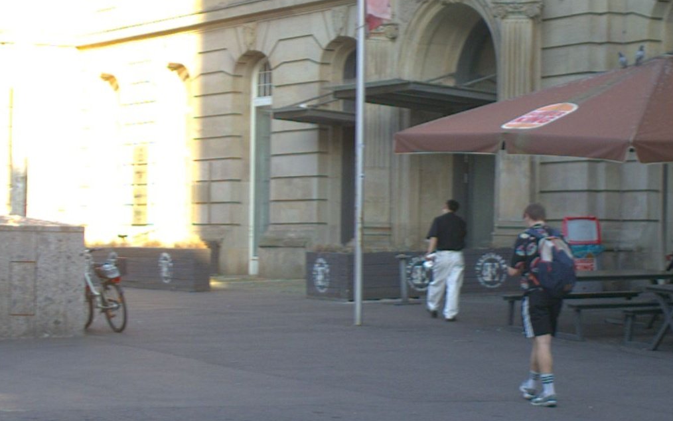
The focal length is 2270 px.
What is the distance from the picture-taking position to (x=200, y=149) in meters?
51.5

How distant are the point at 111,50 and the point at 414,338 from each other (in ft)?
97.6

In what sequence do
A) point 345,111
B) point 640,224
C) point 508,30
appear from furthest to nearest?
1. point 345,111
2. point 508,30
3. point 640,224

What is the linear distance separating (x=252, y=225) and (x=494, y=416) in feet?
97.8

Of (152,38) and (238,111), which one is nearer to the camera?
(238,111)

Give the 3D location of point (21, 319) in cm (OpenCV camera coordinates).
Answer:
(-364, 125, 2619)

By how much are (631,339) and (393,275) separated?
8.48m

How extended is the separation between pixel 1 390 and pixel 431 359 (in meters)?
5.98

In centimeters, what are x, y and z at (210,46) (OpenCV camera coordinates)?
(-277, -359, 4994)

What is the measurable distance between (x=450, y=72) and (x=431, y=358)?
16.8m

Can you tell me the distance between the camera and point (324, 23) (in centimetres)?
4535

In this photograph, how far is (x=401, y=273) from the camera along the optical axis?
34853mm

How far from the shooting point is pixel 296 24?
152 ft

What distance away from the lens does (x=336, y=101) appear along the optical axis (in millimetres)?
42765

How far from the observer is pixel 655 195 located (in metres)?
35.7

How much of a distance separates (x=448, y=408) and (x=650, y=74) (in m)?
11.0

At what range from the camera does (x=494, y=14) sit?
39.8m

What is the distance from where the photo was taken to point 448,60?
132ft

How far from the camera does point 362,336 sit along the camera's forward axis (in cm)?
2662

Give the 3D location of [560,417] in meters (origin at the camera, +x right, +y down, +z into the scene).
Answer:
(1.82, 1.67, 18.48)

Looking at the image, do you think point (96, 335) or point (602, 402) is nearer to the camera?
point (602, 402)

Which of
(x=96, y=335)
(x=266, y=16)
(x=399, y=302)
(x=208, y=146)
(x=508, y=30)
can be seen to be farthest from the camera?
(x=208, y=146)

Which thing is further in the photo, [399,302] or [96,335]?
[399,302]
